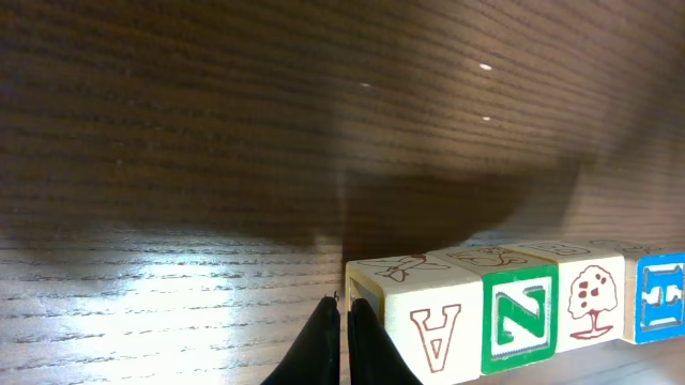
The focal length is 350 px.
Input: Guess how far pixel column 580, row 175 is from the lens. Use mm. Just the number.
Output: 163
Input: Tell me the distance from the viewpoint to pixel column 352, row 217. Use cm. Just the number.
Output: 11.3
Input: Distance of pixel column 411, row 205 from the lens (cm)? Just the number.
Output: 12.3
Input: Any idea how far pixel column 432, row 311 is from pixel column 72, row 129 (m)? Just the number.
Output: 0.094
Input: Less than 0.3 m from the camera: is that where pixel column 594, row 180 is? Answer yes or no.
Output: Yes
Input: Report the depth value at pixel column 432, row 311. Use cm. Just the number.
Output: 9.2
